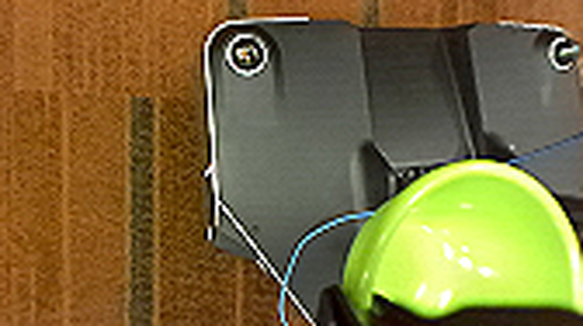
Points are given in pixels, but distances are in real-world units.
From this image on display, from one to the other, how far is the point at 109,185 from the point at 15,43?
33.0 centimetres

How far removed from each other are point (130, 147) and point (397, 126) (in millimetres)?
535

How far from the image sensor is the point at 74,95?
64.3cm

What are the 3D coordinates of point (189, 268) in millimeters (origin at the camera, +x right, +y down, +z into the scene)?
(-225, 233, 694)

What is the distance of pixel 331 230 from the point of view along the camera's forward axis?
1.396 feet

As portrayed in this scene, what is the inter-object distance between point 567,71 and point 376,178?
1.401 feet

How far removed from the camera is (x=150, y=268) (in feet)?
2.226

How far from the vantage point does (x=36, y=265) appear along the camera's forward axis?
25.06 inches

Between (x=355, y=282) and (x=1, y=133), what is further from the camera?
(x=1, y=133)

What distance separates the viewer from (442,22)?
0.815m

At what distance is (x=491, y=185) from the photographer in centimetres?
12.4

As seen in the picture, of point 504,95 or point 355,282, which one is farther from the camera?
point 504,95

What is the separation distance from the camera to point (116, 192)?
0.662m

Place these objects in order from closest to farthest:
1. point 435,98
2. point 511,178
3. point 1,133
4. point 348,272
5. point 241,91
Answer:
point 511,178 < point 348,272 < point 241,91 < point 435,98 < point 1,133

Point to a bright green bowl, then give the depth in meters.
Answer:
(459, 244), 0.146 meters

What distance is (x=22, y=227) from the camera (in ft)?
2.068

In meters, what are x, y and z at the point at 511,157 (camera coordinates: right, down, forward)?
(0.363, -0.009, 0.519)

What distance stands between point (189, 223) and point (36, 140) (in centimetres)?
34.4
